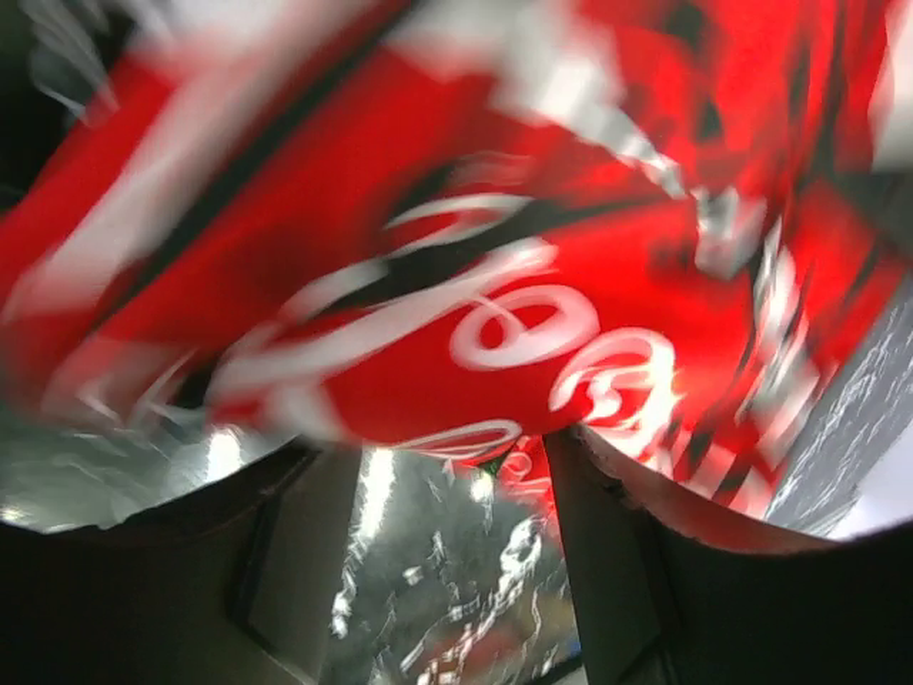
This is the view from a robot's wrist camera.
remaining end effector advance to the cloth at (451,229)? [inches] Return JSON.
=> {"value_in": 0.4}
